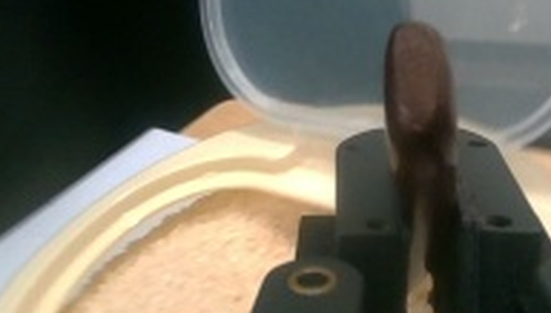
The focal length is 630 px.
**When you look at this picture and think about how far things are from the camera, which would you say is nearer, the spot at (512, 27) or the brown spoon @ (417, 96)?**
the brown spoon @ (417, 96)

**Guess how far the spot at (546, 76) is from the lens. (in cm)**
approximately 16.7 cm

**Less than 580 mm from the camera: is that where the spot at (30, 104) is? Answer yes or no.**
no

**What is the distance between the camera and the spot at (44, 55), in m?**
approximately 1.265 m

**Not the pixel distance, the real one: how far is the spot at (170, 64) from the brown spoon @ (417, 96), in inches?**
approximately 54.9 in

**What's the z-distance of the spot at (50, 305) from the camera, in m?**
approximately 0.222 m

